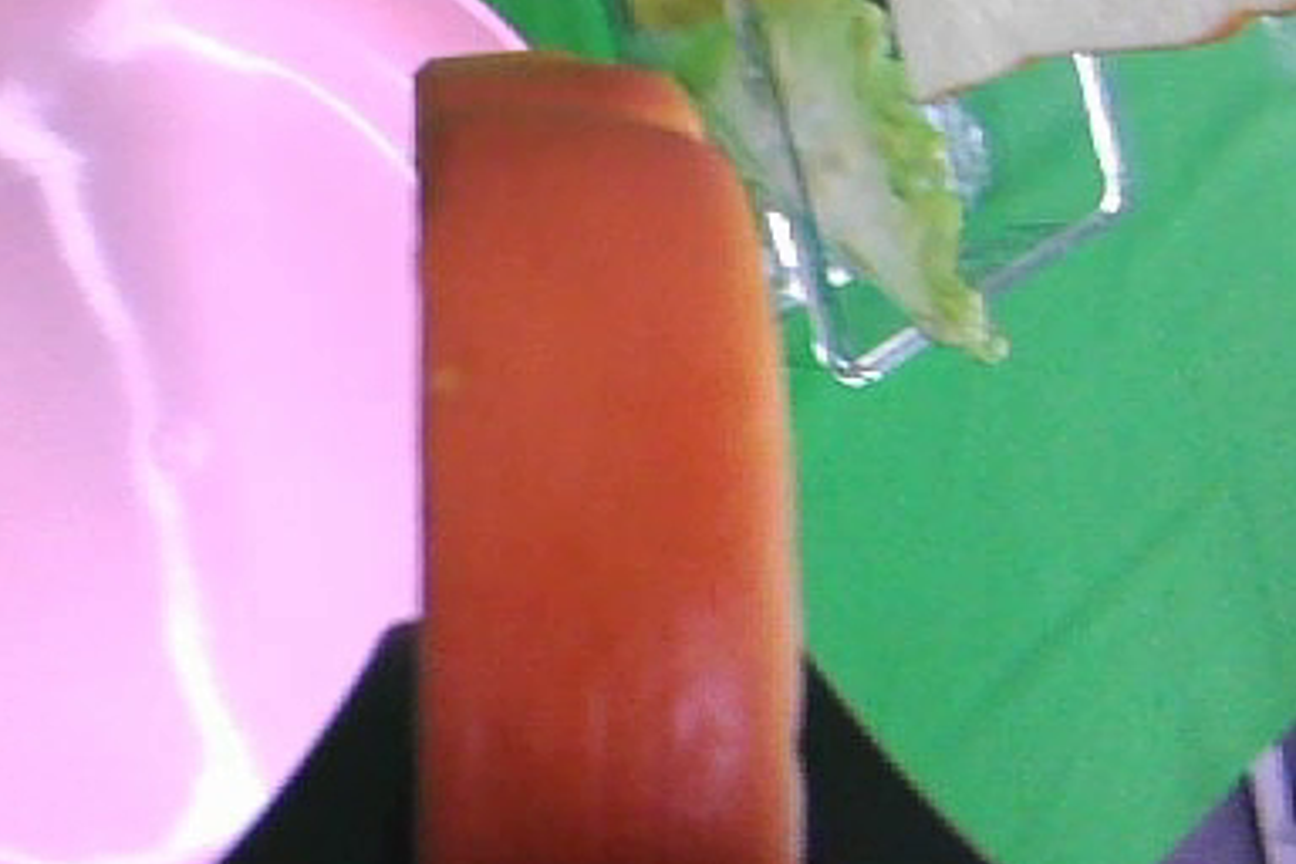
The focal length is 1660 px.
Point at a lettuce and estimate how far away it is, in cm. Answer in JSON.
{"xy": [885, 197], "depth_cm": 35.0}
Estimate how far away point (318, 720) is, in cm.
34.0
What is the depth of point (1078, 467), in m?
0.532
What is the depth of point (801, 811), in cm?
8.8
